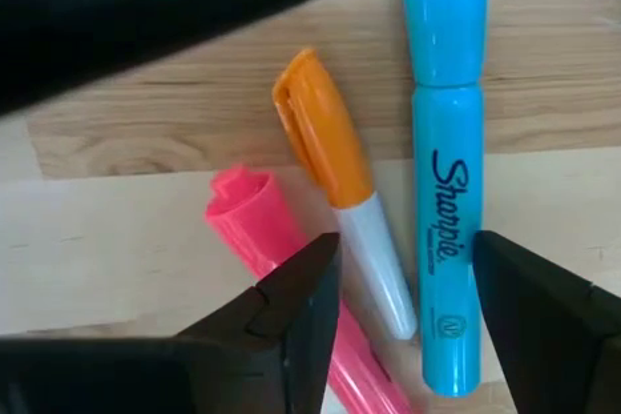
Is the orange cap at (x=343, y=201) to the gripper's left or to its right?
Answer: left
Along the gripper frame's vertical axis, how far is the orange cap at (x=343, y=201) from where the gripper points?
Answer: up 0.5 inches
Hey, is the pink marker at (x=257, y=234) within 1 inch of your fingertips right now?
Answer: no
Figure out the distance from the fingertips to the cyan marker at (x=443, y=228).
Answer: approx. 0.4 inches
